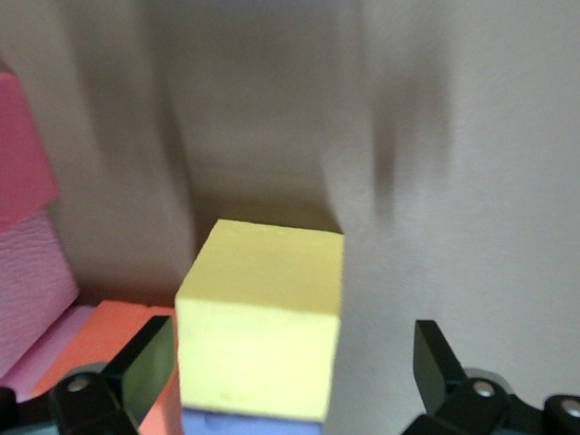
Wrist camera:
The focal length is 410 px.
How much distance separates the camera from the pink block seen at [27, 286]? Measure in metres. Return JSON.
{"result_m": 0.196}
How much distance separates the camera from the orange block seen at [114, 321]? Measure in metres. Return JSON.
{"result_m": 0.219}
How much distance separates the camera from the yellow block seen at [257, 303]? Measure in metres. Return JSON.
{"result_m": 0.142}
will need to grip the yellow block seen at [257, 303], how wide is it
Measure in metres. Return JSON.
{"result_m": 0.057}
